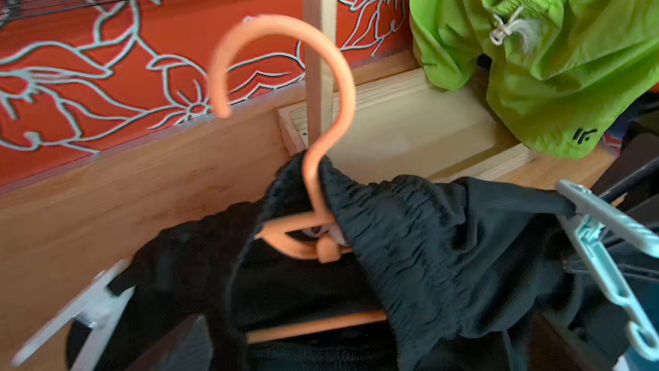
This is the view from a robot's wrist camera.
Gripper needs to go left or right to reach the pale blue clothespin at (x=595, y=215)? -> Right for the pale blue clothespin at (x=595, y=215).
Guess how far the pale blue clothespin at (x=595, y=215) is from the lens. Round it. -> It's about 6 in away.
